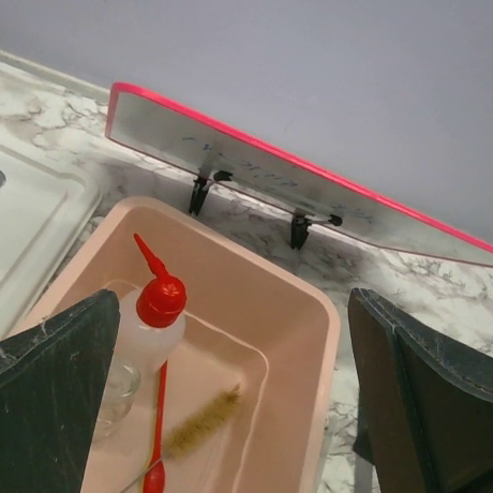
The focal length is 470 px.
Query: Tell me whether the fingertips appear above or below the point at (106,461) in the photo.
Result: Above
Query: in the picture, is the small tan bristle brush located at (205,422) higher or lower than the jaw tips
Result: Lower
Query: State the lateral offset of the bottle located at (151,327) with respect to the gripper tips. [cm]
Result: Left by 7.3 centimeters
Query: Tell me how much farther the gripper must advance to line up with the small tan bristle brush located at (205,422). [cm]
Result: 7.0 centimeters
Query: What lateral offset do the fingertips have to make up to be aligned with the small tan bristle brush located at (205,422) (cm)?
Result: Left by 4.3 centimeters
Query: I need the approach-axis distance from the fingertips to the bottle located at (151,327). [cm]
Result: 9.6 centimeters
